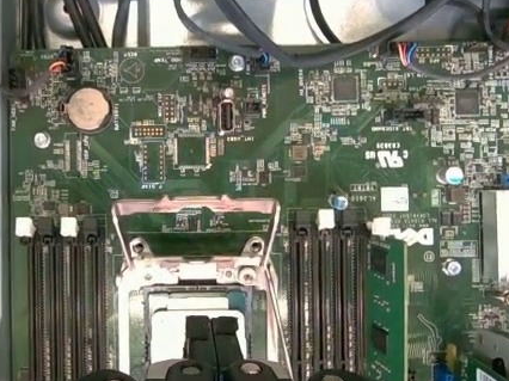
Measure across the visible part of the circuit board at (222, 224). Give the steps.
Actual size ≈ 21.6 cm
Edges: (16, 225), (480, 224)
Size in the image = sqrt((480 - 16)^2 + (225 - 224)^2) = 464 px
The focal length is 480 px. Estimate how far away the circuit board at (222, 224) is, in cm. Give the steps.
Distance = focal length * actual size / size in the image = 480 * 21.6 / 464 = 22.3 cm
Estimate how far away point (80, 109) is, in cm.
22.3
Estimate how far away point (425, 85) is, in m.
0.225
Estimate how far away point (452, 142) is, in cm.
22.4
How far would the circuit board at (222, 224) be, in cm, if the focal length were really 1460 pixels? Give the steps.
Distance = focal length * actual size / size in the image = 1460 * 21.6 / 464 = 68.0 cm
